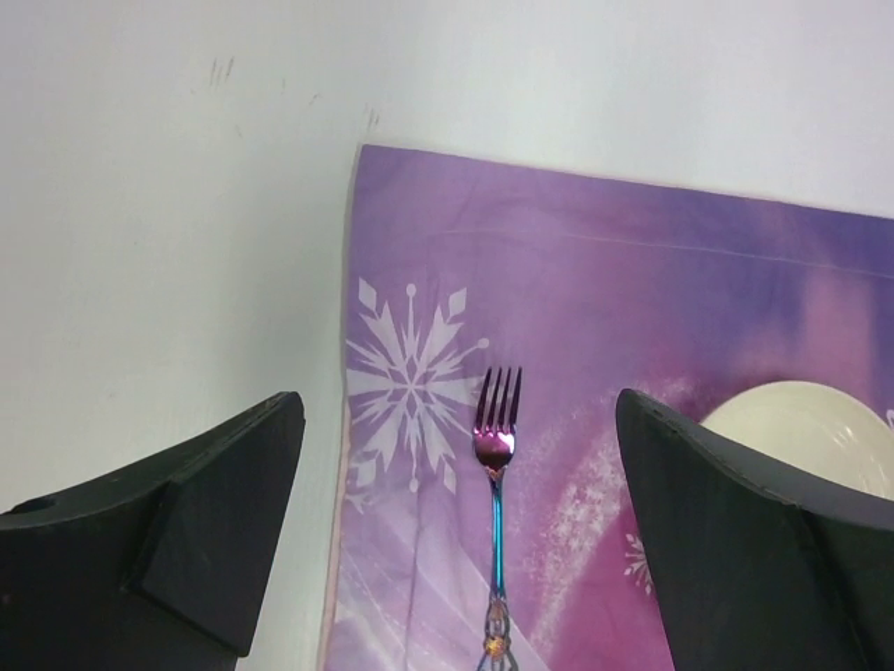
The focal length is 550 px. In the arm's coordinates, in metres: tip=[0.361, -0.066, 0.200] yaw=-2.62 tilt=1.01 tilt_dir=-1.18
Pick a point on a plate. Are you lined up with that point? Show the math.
Plate: at (808, 425)
Where the gripper would land, going straight down: (400, 405)
Error right in the image ≈ 0.270 m
Error up in the image ≈ -0.013 m
Image right, in the arm's axes = (cos(yaw), sin(yaw)) = (cos(-2.62), sin(-2.62)) = (-0.867, -0.498)
Image up, in the arm's axes = (-sin(yaw), cos(yaw)) = (0.498, -0.867)
Move = error right * image right + error up * image up = 0.270 * (-0.867, -0.498) + (-0.013) * (0.498, -0.867) = (-0.241, -0.123) m
Goal = tip + move = (0.361, -0.066) + (-0.241, -0.123) = (0.120, -0.189) m
Distance to move = sqrt((-0.241)^2 + (-0.123)^2) = 0.271 m
Lined up (within 0.02 m)? 0.271 >= 0.02, so no
